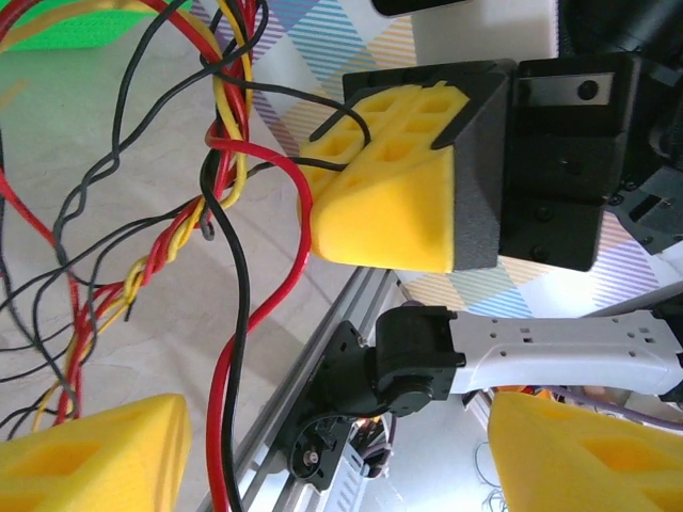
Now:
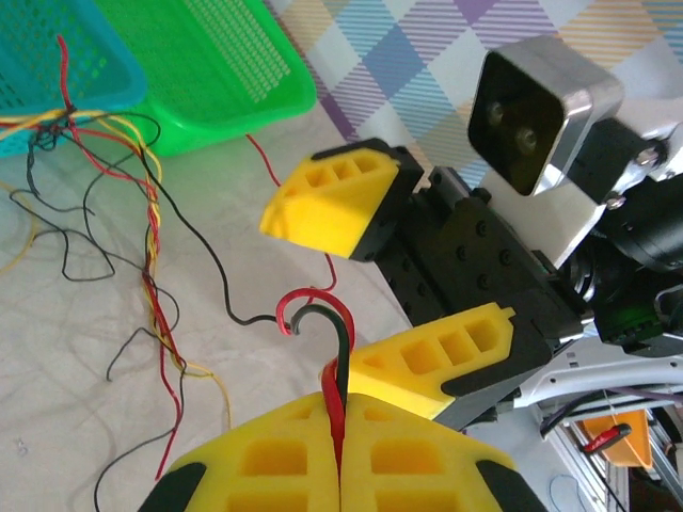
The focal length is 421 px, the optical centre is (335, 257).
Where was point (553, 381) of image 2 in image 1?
[503, 354]
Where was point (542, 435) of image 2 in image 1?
[464, 404]
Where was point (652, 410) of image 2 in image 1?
hidden
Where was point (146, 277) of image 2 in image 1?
out of view
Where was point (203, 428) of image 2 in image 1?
hidden
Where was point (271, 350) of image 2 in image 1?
[142, 348]
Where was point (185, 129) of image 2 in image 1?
out of view
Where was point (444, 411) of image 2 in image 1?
moved
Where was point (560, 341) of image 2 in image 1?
moved
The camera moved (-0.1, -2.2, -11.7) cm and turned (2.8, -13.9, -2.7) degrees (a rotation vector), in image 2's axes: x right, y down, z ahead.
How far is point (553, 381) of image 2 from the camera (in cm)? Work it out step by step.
Match in image 1: (503, 354)
Lens distortion: small
Corrected for the turn = (503, 354) rotated by (-2.8, 13.9, 2.7) degrees = (634, 403)
Shift in x = 634 − 553 = 81 px
Pixels from centre = 634 − 335 = 299 px
Depth = (focal length × move right − pixels from centre × move ahead) ÷ shift = (421 × (-0.1) − 299 × (-11.7)) ÷ 81 = (-42.1 − (-3498.3)) ÷ 81 = 3456.2 ÷ 81 = 42.7 cm
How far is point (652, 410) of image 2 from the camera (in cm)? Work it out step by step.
Match in image 1: hidden, so can't triangulate
Depth ≈ 118.7 cm
